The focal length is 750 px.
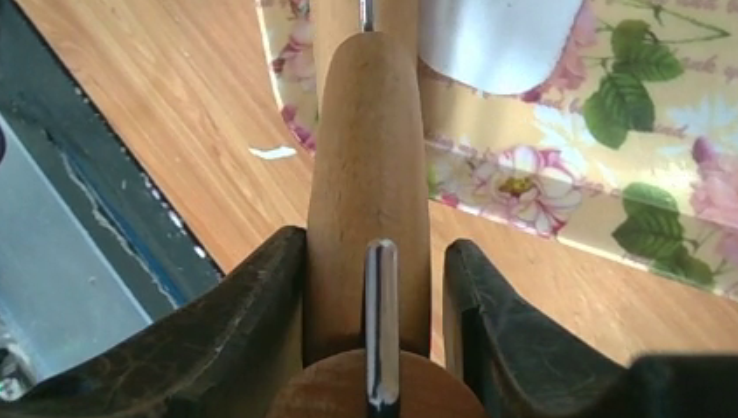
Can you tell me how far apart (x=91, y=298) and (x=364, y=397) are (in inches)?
21.15

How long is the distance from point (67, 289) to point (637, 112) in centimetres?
54.1

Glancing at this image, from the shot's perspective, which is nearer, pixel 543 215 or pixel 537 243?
pixel 543 215

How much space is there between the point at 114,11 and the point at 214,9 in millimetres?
85

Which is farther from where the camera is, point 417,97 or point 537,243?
point 537,243

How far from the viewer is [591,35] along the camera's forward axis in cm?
18.4

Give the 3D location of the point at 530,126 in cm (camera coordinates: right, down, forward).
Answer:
(4.7, -2.4, 21.2)

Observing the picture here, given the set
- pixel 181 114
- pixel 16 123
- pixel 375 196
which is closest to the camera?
pixel 375 196

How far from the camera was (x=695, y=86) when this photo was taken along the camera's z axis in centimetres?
17.1

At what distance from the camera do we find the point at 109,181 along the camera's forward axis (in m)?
0.464

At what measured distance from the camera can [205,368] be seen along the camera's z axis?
0.086m

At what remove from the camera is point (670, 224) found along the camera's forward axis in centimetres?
19.1

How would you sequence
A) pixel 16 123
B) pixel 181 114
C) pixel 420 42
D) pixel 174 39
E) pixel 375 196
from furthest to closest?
pixel 16 123, pixel 181 114, pixel 174 39, pixel 420 42, pixel 375 196

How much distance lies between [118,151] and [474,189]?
0.891 feet

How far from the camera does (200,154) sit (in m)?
0.367

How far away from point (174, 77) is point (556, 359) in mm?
297

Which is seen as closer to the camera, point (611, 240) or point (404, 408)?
point (404, 408)

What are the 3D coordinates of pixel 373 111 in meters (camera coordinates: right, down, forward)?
(0.001, -0.021, 0.156)

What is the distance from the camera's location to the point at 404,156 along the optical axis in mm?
150

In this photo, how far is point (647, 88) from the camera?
18.0cm

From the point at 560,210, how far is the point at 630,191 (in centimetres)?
2.0

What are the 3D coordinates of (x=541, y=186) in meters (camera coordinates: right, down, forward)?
(0.051, -0.007, 0.217)

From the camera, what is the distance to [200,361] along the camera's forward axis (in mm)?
89
